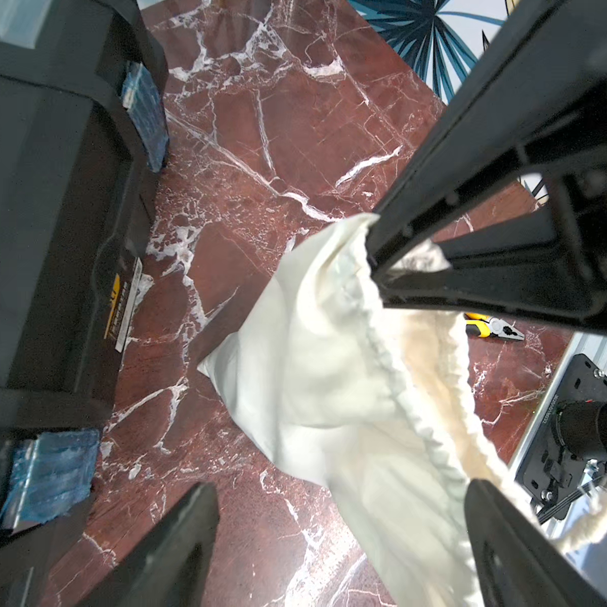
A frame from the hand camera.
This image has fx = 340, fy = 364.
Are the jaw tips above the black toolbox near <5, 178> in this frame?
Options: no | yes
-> no
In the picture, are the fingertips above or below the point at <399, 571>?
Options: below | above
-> above
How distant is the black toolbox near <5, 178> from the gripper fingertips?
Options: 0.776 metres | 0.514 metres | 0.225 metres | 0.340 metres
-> 0.225 metres
